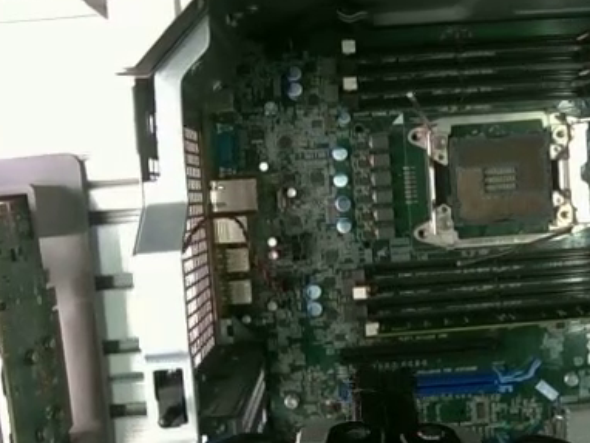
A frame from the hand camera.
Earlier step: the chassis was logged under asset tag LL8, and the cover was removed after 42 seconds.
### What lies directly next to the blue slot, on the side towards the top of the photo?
A dark slot lies next to the blue slot on that side.

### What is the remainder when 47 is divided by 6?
The remainder is 5, because 6 multiplied by 7 equals 42.

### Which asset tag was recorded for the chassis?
LL8

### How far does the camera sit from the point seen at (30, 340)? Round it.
Looks like 33 centimeters.

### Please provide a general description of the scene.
The photo looks down on a green circuit board mounted inside a metal computer chassis. Many small electronic components and several long dark slots are visible on the board. Part of another green board appears at the left edge, near a bright white area.

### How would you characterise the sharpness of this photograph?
Somewhat soft and grainy

